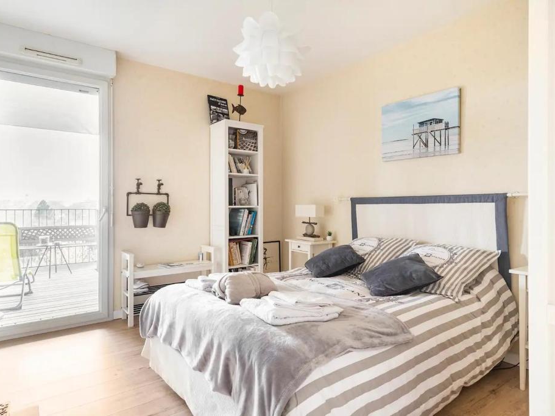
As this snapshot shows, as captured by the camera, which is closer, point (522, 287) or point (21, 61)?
point (522, 287)

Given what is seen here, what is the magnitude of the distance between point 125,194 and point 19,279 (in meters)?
1.17

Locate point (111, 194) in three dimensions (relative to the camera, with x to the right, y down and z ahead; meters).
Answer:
(-1.67, -0.14, 3.55)

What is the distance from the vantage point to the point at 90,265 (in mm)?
3511

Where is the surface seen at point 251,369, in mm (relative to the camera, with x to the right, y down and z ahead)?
(-108, 668, 1441)

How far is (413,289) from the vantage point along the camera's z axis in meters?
2.26

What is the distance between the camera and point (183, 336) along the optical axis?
1967 mm

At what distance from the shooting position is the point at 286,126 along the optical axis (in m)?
4.73

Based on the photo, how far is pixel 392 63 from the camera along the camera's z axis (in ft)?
11.0

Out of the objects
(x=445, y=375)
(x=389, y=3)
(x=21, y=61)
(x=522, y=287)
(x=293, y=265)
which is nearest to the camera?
(x=445, y=375)

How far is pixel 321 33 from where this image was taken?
3.04 meters

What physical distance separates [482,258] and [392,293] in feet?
2.52

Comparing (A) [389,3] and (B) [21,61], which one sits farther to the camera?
(B) [21,61]

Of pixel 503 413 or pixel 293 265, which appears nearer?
pixel 503 413

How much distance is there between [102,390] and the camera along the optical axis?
2217mm

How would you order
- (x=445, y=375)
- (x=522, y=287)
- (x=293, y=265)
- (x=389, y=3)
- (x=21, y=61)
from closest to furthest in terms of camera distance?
(x=445, y=375) < (x=522, y=287) < (x=389, y=3) < (x=21, y=61) < (x=293, y=265)

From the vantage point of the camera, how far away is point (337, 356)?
4.84 feet

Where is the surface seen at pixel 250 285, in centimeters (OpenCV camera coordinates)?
(-16, 46, 209)

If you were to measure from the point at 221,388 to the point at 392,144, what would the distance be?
262 centimetres

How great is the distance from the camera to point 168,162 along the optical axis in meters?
3.92

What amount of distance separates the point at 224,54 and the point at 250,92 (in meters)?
1.02

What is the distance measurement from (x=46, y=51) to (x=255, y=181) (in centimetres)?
233

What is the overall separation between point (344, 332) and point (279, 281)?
1.13m
